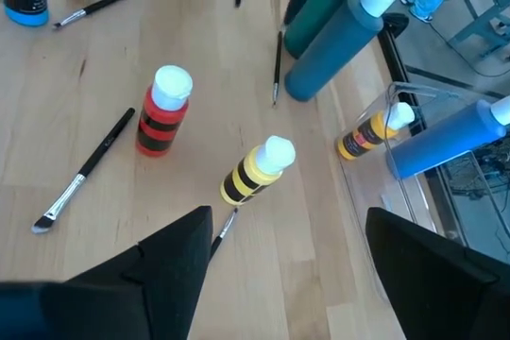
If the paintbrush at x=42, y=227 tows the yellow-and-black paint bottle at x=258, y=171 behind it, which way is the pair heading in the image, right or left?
Left.
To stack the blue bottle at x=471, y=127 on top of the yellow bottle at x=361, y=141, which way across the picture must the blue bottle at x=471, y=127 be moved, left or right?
Left.
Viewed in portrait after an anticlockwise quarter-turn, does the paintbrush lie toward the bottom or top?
Bottom.
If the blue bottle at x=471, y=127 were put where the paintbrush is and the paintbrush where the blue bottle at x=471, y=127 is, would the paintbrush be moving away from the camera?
Yes.
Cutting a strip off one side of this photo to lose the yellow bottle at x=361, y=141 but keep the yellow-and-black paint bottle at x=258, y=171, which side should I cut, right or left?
Right.
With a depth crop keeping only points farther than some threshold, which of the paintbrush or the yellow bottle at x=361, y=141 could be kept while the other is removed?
The yellow bottle.
